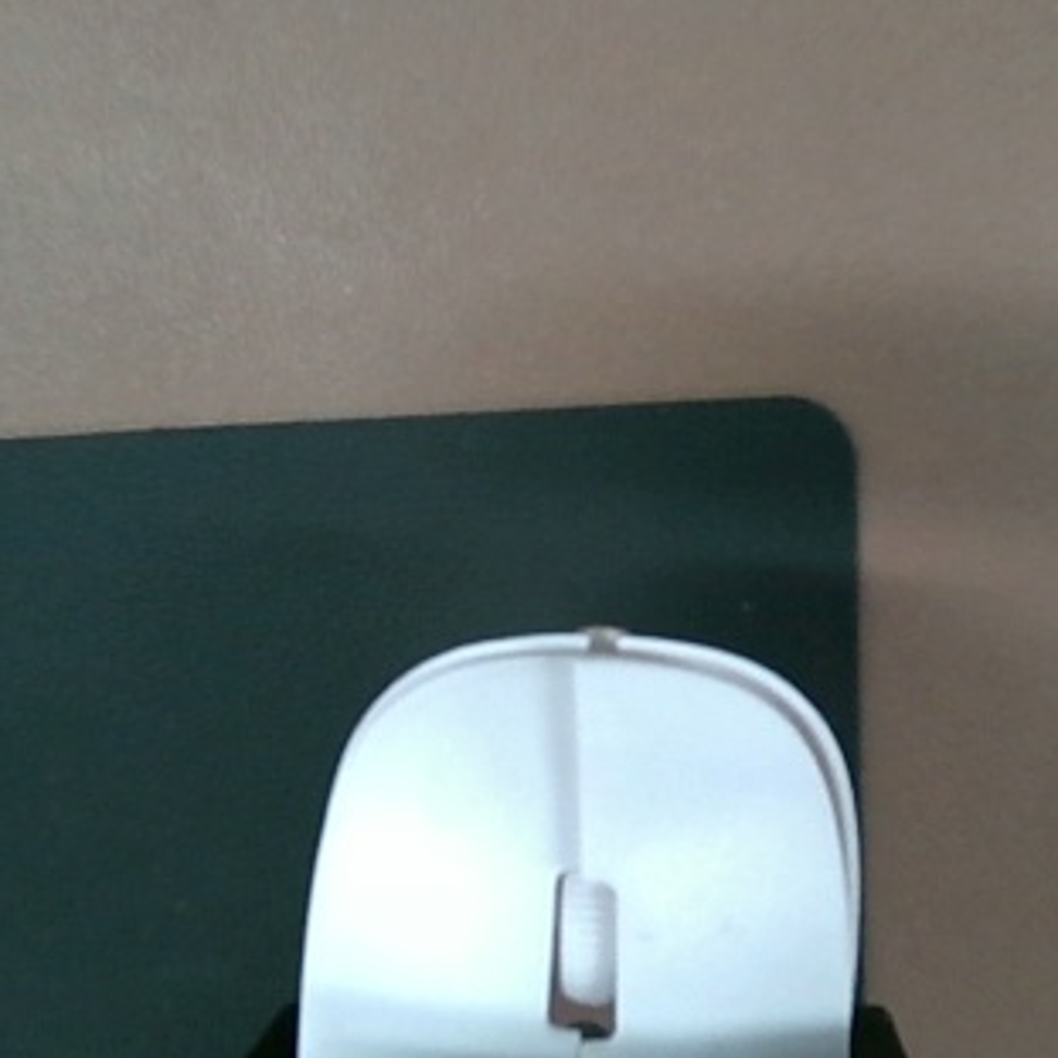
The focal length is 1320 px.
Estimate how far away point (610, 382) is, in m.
0.207
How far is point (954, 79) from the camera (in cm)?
19.8
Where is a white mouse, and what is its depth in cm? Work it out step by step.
Position in the image: (580, 984)
Endpoints: (301, 1023), (848, 1023)
Size in pixels = 848 - 301 = 547 px
Actual size ≈ 5.8 cm
Depth = focal length · actual size / size in pixels = 1320 · 5.8 / 547 = 14.0 cm
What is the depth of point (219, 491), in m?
0.207
